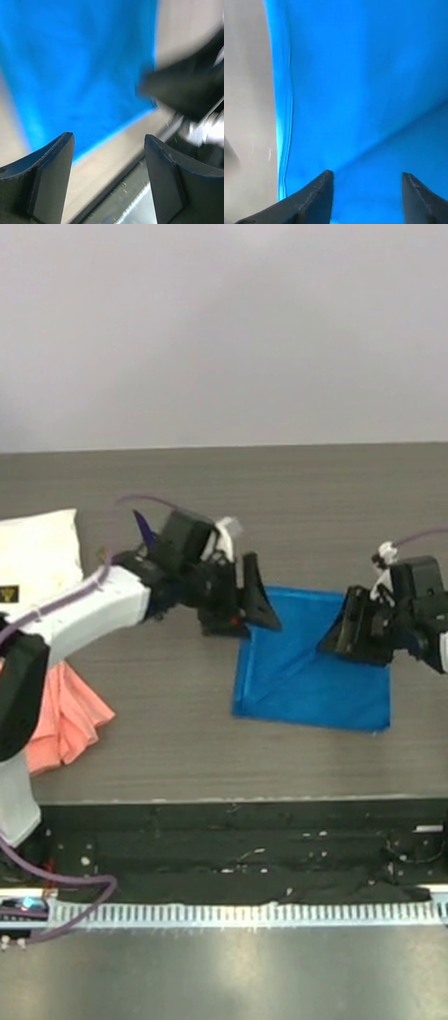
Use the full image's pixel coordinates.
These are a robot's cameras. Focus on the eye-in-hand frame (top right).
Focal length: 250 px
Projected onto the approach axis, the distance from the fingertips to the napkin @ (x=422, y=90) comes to 5 cm.
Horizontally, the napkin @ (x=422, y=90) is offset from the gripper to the right.
